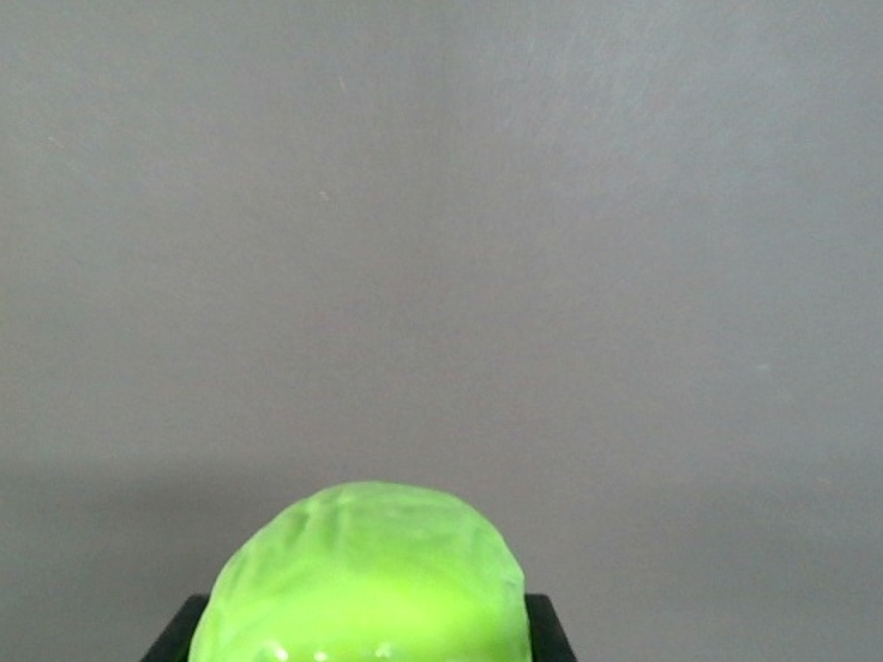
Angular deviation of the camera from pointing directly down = 6 degrees
